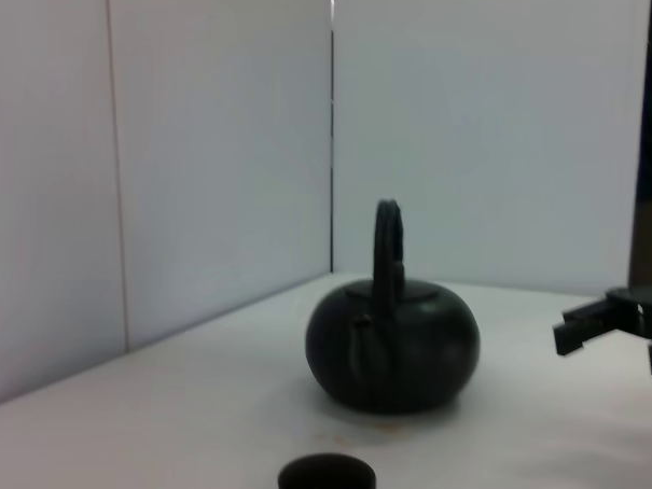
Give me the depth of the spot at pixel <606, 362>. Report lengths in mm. 594 millimeters
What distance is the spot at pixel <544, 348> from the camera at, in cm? 63.4 centimeters
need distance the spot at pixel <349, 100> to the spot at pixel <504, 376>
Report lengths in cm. 50.6 centimeters
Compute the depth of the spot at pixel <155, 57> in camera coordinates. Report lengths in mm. 643 millimeters
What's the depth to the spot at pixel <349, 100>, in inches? 36.9 inches
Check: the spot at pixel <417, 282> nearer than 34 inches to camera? yes
